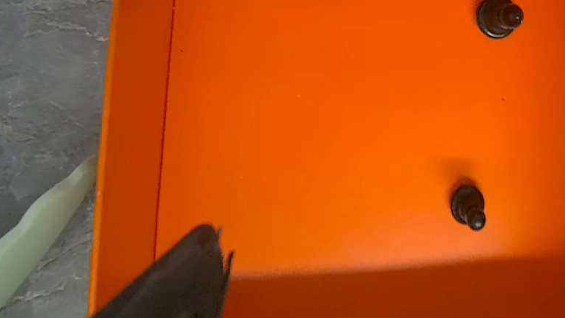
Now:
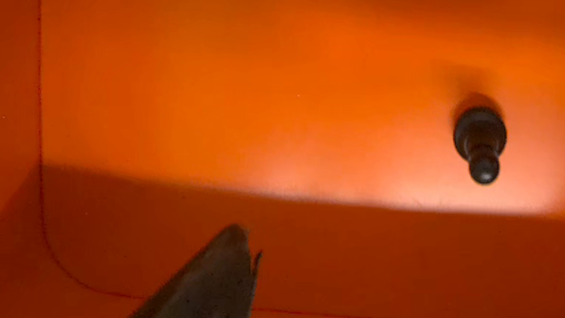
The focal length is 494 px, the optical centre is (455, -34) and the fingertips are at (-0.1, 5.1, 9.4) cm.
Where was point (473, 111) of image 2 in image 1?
[461, 188]
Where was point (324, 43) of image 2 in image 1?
[362, 155]
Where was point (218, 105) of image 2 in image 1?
[289, 209]
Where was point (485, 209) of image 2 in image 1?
[476, 257]
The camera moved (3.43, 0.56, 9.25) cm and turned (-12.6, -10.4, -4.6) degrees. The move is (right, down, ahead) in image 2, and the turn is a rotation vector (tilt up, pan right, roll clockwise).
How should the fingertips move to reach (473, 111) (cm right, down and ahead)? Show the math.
Same point in image 1: (461, 188)
Lens distortion: small
Corrected for the turn = (461, 188) rotated by (12.6, 10.4, 4.6) degrees = (536, 73)
Disparity in x = 536 - 473 = 63 px
Pixels from centre = 536 - 455 = 81 px
Depth = (focal length * move right - pixels from centre * move ahead) / disparity = (494 * 3.43 - 81 * 9.25) / 63 = (1694.42 - 749.25) / 63 = 945.17 / 63 = 15.0 cm
Right of the camera: about 0.5 cm
Down from the camera: about 4.1 cm
From the fingertips = (right, down, depth) - fingertips = (0.5, 4.1, 15.0) - (-0.1, 5.1, 9.4) = (0.6, -1.0, 5.6) cm
Between the fingers? no
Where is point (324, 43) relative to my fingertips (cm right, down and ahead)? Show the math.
Same point in image 1: (362, 155)
Lens distortion: small
Corrected for the turn = (362, 155) rotated by (12.6, 10.4, 4.6) degrees = (446, 32)
Disparity in x = 446 - 324 = 122 px
Pixels from centre = 446 - 455 = -9 px
Depth = (focal length * move right - pixels from centre * move ahead) / disparity = (494 * 3.43 - (-9) * 9.25) / 122 = (1694.42 - (-83.25)) / 122 = 1777.67 / 122 = 14.6 cm
Right of the camera: about -3.9 cm
Down from the camera: about 2.1 cm
From the fingertips = (right, down, depth) - fingertips = (-3.9, 2.1, 14.6) - (-0.1, 5.1, 9.4) = (-3.8, -3.0, 5.2) cm
Between the fingers? no
